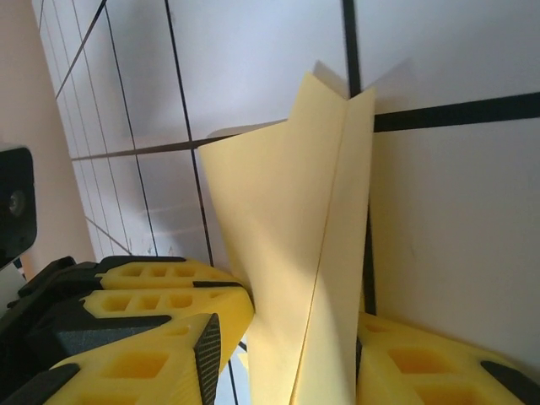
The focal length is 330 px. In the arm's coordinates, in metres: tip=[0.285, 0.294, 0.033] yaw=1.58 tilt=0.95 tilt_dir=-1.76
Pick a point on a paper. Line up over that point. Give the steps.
Paper: pixel (287, 219)
Where the gripper would land: (315, 310)
Gap right in the picture ≈ -0.017 m
Gap up in the picture ≈ 0.024 m
Picture right, in the arm's axes = (cos(yaw), sin(yaw)) = (cos(1.58), sin(1.58)) = (-0.009, 1.000)
Picture up, in the arm's axes = (-sin(yaw), cos(yaw)) = (-1.000, -0.009)
Move = gap right × picture right + gap up × picture up = -0.017 × (-0.009, 1.000) + 0.024 × (-1.000, -0.009) = (-0.024, -0.017) m
Goal = tip + move = (0.285, 0.294) + (-0.024, -0.017) = (0.261, 0.277) m
Distance to move = √((-0.024)² + (-0.017)²) = 0.029 m
Already lined up (within 0.02 m)? 0.029 ≥ 0.02, so no
